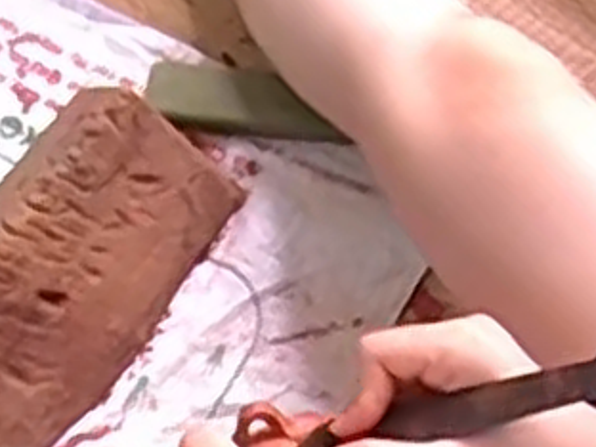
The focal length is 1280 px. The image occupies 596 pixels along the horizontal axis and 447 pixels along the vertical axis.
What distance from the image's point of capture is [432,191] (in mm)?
655

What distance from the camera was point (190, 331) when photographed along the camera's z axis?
0.771m

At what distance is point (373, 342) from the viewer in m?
0.503

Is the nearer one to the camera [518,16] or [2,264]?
[2,264]

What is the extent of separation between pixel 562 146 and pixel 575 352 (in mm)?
108

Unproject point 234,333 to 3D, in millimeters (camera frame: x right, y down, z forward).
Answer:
(-37, 65, 768)

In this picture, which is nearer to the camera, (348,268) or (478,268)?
(478,268)

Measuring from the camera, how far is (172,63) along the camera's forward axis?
81.7 centimetres

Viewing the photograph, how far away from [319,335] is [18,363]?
172 mm

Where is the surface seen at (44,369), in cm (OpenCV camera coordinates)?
(-14.3, 8.3, 74.9)

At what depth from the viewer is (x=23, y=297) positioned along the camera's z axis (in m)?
0.741

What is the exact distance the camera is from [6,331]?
739mm

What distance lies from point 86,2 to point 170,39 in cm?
6.3

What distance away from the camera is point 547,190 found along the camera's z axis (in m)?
0.620

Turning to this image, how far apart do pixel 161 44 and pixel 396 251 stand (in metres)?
0.211

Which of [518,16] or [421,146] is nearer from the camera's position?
[421,146]

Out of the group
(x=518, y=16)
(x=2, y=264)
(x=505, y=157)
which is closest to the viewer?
(x=505, y=157)

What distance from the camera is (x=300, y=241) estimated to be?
30.81 inches

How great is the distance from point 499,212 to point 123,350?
10.26 inches

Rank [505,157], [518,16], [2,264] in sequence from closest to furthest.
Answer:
[505,157] < [2,264] < [518,16]

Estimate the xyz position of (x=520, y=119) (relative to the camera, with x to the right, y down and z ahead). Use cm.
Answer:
(11.1, -5.2, 63.6)

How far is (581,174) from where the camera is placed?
0.622 m

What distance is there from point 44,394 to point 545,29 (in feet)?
1.270
